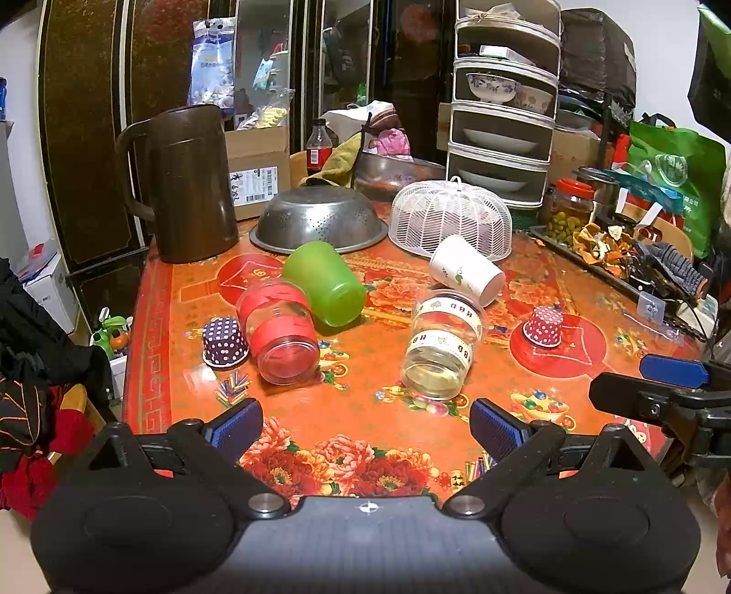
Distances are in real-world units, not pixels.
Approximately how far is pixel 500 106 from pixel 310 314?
553 mm

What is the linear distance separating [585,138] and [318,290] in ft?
3.195

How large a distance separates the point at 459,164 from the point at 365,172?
0.217 metres

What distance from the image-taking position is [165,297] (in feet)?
1.355

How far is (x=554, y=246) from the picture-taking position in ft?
1.904

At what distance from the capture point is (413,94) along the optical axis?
46.86 inches

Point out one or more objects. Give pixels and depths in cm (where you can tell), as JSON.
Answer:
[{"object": "white mesh food cover", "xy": [452, 220]}, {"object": "red flowered table", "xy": [366, 439], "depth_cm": 25.4}, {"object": "tiered dish rack", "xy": [503, 114], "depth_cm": 52.2}, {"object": "upturned steel colander", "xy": [320, 220], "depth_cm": 52.3}, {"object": "brown jug", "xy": [188, 183], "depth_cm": 44.5}, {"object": "green plastic cup", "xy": [325, 282], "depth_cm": 33.7}]

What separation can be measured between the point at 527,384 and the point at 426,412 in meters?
0.111

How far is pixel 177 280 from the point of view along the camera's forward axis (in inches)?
17.81

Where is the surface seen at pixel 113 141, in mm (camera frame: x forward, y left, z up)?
(728, 788, 564)

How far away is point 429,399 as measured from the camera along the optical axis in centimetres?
28.8

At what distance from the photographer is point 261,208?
2.184 feet

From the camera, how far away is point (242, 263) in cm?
49.5

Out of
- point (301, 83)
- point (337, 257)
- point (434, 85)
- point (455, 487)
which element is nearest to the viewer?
point (455, 487)

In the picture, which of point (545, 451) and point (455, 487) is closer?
point (545, 451)

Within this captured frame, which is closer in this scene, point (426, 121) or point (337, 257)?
point (337, 257)

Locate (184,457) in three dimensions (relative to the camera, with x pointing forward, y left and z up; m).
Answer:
(0.072, 0.045, -0.034)

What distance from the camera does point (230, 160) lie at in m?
0.574
